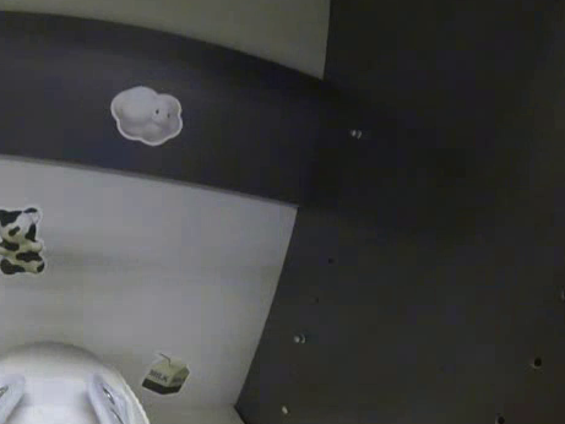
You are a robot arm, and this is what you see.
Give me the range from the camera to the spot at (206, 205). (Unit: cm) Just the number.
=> 27.7
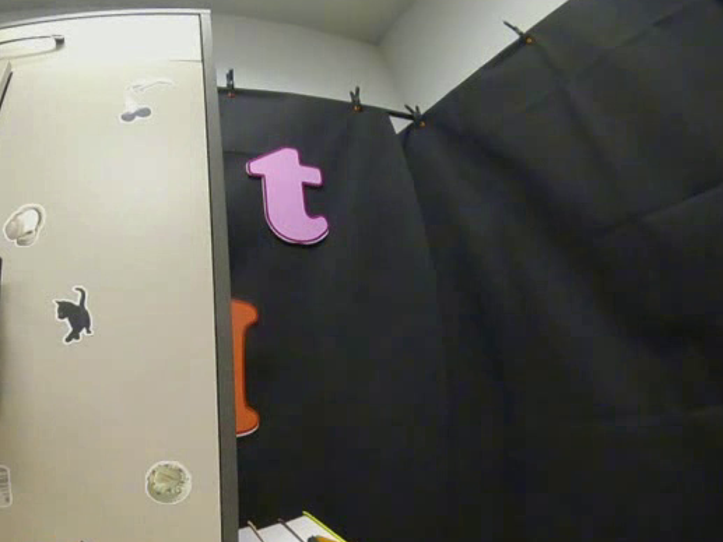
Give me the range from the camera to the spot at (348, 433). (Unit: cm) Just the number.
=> 91.6
